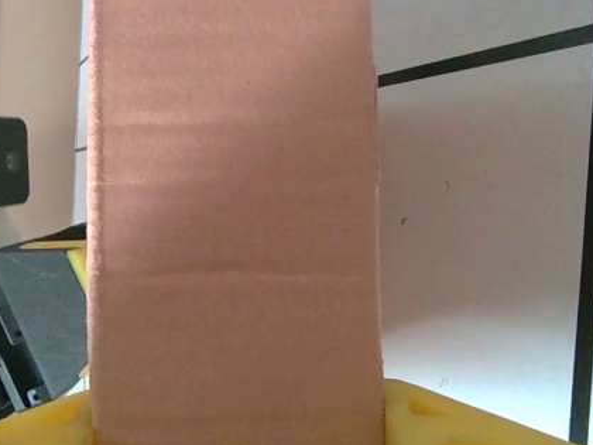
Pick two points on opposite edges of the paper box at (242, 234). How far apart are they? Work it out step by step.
Physical size ≈ 3.9 cm
Endpoints: (89, 237), (377, 233)
Size in pixels = √((377 − 89)² + (237 − 233)²) = 288 px
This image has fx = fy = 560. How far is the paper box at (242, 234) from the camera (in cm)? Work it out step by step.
Distance from the camera = focal length × physical size / size in pixels = 560 × 3.9 / 288 = 7.6 cm
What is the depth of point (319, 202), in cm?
7.6
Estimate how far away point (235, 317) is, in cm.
7.5
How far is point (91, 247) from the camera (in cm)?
7.7
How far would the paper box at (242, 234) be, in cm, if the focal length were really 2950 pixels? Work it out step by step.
Distance from the camera = focal length × physical size / size in pixels = 2950 × 3.9 / 288 = 39.9 cm
